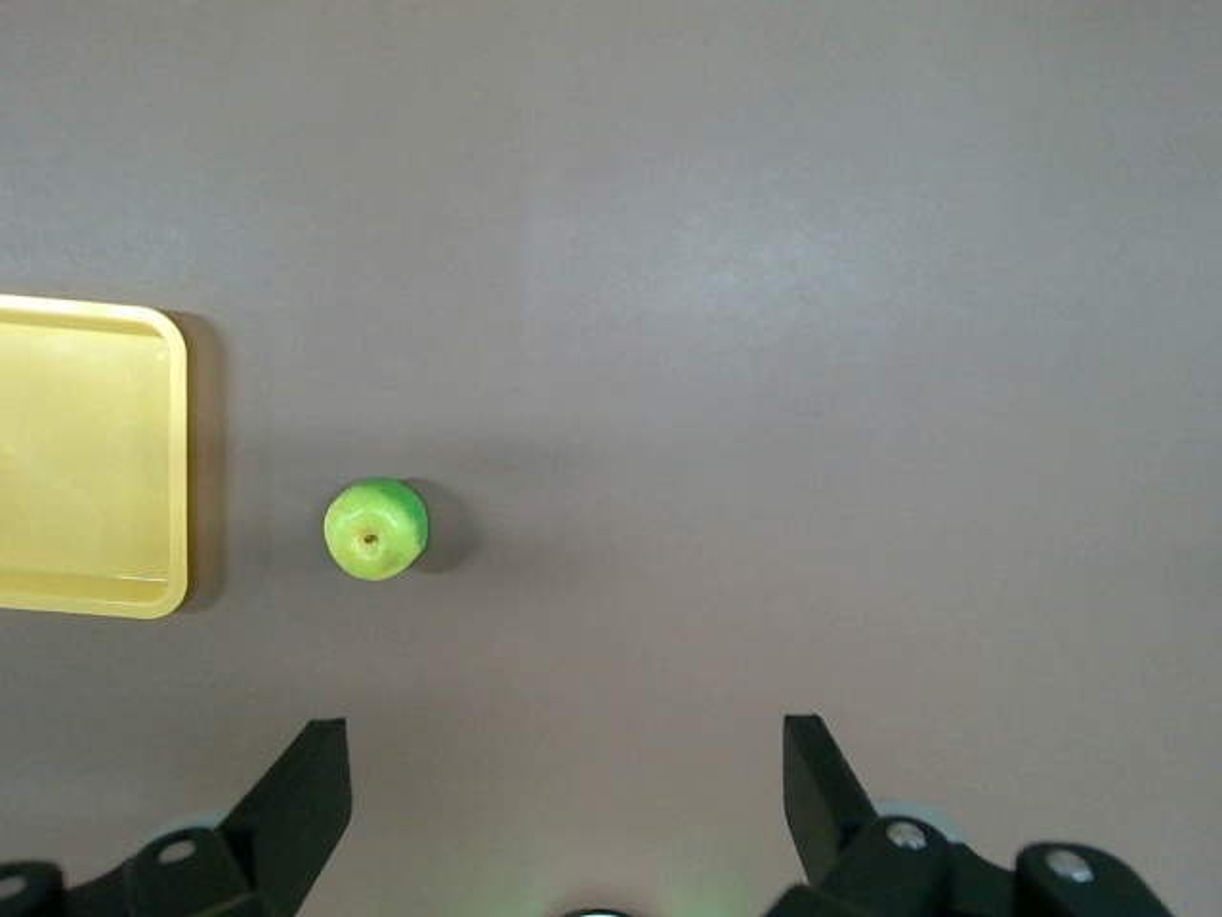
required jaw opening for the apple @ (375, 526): 82 mm
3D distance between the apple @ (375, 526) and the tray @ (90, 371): 291 mm
